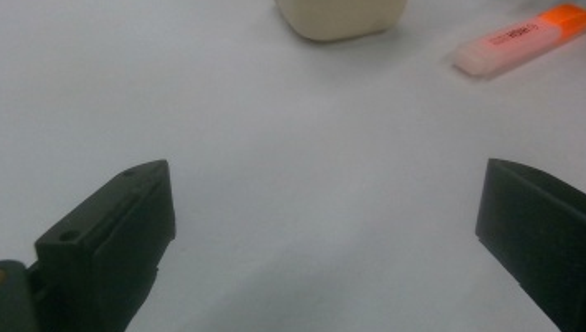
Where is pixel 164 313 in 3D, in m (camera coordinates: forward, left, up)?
(0.130, 0.047, -0.053)

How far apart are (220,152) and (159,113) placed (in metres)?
0.05

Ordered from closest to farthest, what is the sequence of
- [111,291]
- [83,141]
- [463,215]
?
[111,291] → [463,215] → [83,141]

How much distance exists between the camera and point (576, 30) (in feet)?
0.81

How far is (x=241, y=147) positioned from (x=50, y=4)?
0.22 metres

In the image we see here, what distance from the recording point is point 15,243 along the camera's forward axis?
0.480ft

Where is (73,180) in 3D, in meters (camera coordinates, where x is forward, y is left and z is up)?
(0.166, 0.103, -0.007)

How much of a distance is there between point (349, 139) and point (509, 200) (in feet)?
0.35

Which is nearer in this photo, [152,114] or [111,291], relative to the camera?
[111,291]

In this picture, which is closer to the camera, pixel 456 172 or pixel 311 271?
pixel 311 271

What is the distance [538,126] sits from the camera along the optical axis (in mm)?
194

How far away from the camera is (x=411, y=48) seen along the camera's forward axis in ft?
0.79

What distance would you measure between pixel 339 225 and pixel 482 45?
6.06 inches

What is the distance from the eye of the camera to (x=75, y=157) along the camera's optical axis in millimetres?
175

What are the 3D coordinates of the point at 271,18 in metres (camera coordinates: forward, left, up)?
(0.260, 0.016, 0.109)

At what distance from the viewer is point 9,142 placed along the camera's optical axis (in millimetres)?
181

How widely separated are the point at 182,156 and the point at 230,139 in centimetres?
2.5

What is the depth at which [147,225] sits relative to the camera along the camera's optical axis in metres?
0.08

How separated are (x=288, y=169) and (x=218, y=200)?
0.04 metres

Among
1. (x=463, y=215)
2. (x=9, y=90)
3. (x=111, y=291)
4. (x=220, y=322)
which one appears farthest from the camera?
(x=9, y=90)

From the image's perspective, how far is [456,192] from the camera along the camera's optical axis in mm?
166

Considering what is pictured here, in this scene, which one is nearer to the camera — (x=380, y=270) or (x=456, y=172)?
(x=380, y=270)

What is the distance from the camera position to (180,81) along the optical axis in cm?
21.3
